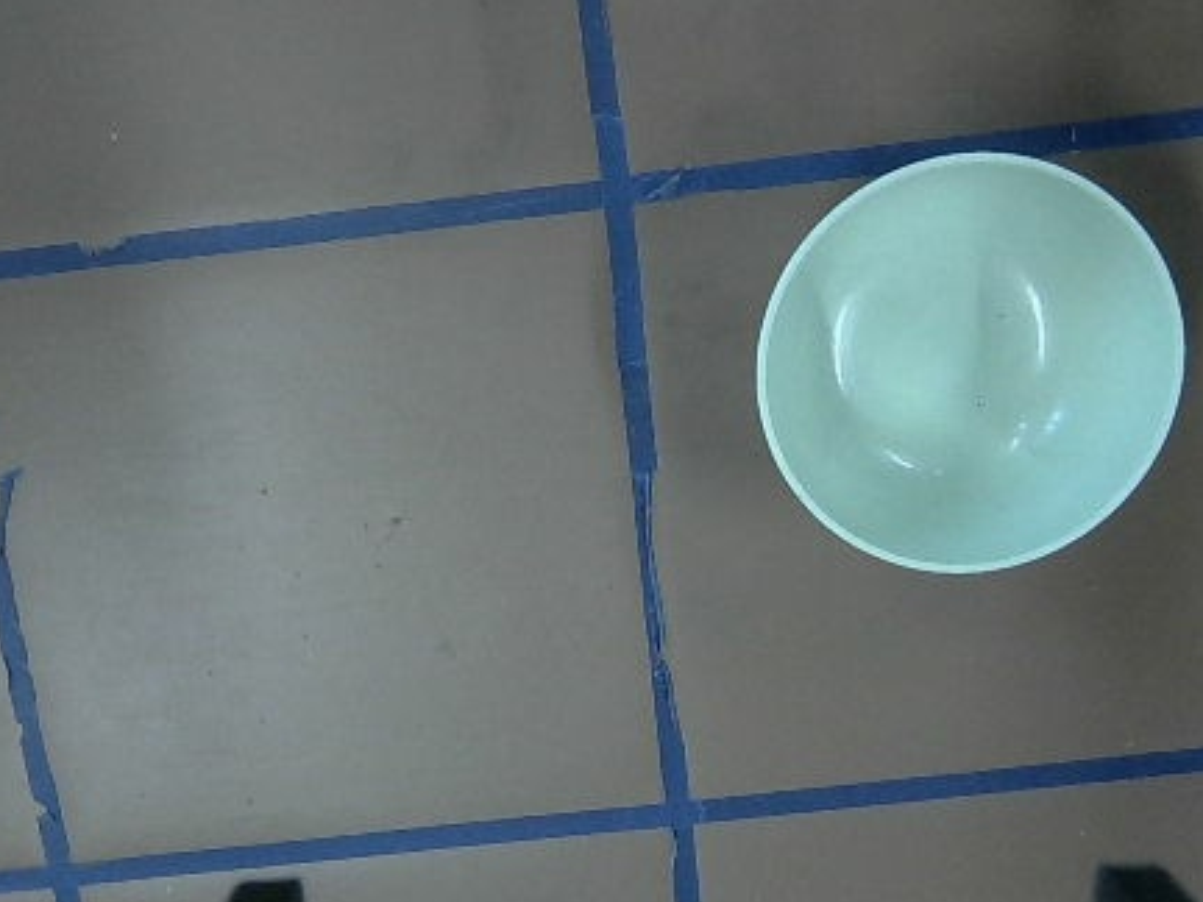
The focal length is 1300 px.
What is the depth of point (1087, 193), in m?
0.397
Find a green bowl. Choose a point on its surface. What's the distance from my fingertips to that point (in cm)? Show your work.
Where the fingertips would meet: pixel (691, 900), depth ≈ 16.0 cm
Green bowl: pixel (970, 349), depth ≈ 45.9 cm
Forward = object depth - fingertip depth = 45.9 - 16.0 = 29.9 cm
Right of the fingertips ≈ 12.1 cm
Down from the fingertips ≈ -8.8 cm
Total distance = √(forward² + right² + down²) = √(29.9² + 12.1² + (-8.8)²) = 33.4 cm
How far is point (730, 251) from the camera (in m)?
0.458
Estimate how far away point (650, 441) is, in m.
0.473
